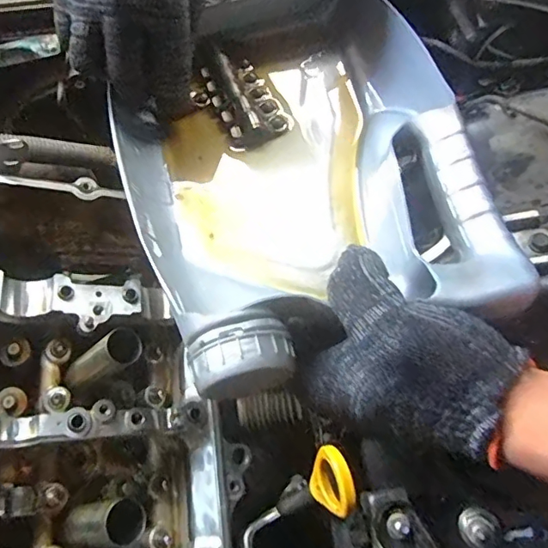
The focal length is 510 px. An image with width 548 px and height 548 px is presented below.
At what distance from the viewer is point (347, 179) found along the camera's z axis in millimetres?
372

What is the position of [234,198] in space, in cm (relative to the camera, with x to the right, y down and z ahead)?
(-2.9, -5.5, 36.7)

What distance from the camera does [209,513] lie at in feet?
1.32

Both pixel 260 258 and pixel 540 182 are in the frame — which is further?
pixel 540 182

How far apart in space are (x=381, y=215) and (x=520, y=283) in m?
0.09

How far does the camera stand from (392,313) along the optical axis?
23.2 centimetres

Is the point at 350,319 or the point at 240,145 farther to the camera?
the point at 240,145

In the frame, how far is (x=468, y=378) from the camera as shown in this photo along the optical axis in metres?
0.23

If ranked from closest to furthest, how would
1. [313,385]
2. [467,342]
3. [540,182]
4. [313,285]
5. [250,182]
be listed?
1. [467,342]
2. [313,385]
3. [313,285]
4. [250,182]
5. [540,182]

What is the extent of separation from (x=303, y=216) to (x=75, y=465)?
26.8 centimetres

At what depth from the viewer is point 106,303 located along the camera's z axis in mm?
410

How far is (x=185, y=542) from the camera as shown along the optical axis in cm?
40.8

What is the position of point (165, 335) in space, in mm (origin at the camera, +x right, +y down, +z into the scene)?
(-100, 55, 474)

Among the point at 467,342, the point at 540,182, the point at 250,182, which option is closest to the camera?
the point at 467,342

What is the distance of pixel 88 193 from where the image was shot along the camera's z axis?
17.26 inches

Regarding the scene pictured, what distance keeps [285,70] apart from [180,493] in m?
0.36

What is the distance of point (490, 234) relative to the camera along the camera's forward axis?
0.928ft

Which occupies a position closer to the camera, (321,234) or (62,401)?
(321,234)

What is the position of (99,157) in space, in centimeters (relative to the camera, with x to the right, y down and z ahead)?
(-16.9, -11.2, 47.8)

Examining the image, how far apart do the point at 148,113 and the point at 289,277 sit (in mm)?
174

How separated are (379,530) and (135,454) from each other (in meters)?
0.23

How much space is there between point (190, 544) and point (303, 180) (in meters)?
0.28

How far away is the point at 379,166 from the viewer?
33.8 cm
